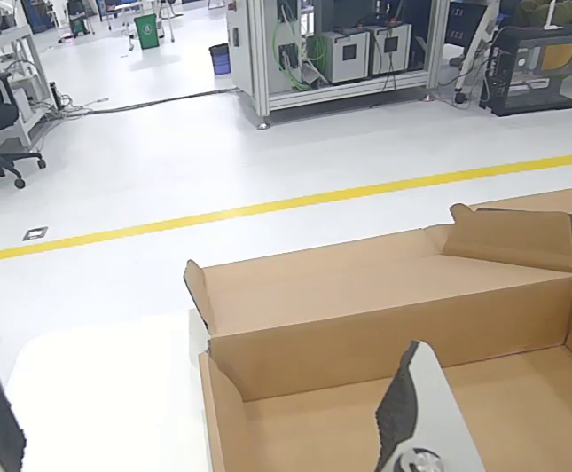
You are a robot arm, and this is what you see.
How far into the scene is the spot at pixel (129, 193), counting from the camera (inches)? 93.9 inches
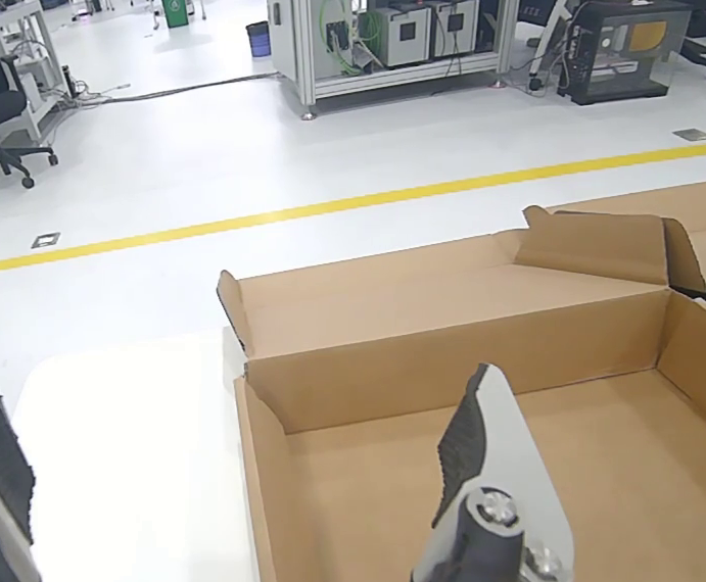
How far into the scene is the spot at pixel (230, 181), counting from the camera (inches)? 94.3 inches
